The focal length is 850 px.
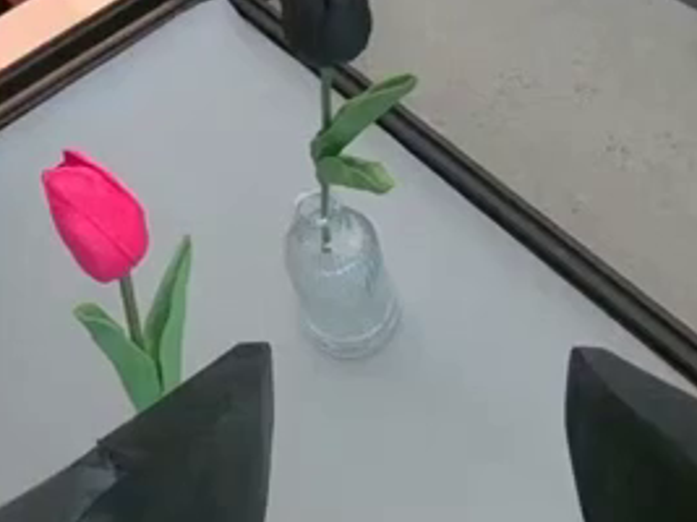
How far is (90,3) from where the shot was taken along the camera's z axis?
2.773 ft

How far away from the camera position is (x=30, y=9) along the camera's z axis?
0.871 m

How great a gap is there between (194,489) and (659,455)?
44 millimetres

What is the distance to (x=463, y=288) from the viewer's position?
583mm

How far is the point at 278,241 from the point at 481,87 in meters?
1.348

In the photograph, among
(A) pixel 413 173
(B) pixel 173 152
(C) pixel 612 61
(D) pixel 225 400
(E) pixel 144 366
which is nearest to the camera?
(D) pixel 225 400

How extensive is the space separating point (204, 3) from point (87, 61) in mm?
125

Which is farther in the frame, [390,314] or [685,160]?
[685,160]

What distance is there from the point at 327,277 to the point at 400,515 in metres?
0.147

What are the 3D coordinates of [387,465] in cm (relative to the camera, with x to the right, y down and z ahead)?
(2.4, 12.5, 52.3)

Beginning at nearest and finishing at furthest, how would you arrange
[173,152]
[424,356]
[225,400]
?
1. [225,400]
2. [424,356]
3. [173,152]

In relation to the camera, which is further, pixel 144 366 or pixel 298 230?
pixel 298 230

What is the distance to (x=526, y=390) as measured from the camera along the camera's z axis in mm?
533

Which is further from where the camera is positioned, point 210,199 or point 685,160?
point 685,160

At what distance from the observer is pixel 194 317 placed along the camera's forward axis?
61.2 centimetres

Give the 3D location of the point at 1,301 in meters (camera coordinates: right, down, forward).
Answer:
(-0.269, 0.031, 0.653)

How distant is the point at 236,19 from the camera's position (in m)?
0.790

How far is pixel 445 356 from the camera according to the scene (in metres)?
0.558

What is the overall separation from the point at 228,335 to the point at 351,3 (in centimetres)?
34.0

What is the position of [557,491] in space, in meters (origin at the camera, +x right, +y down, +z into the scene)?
(0.121, 0.134, 0.495)

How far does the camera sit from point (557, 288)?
56.8 cm

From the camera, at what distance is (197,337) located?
602 mm

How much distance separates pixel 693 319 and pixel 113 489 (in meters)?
1.551
